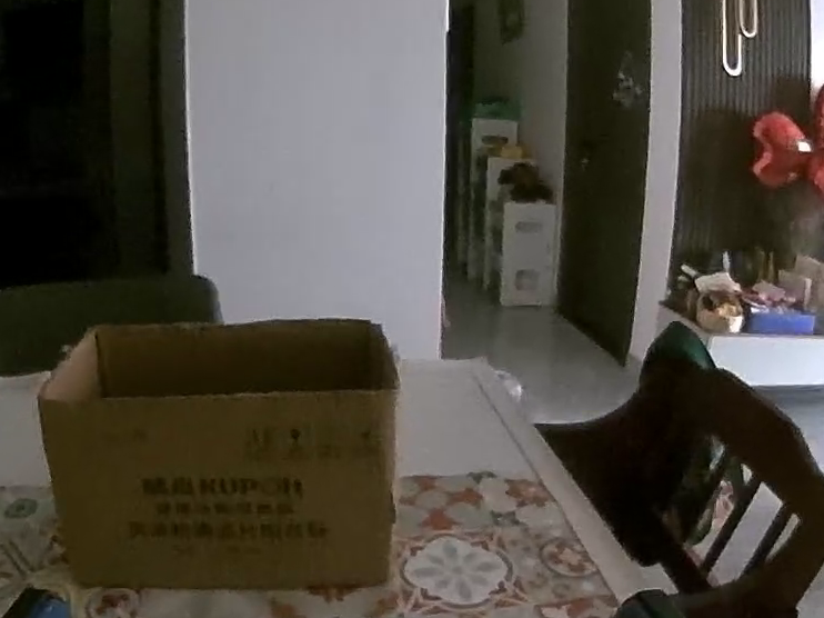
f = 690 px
Test: the cardboard box at [212, 458] width greater than 50 centimetres? Return a boolean.

False

At what distance from the camera does the cardboard box at [212, 458] appear (centimetres)? Use a full sentence.

Looking through the camera, the cardboard box at [212, 458] is about 41.9 centimetres away.

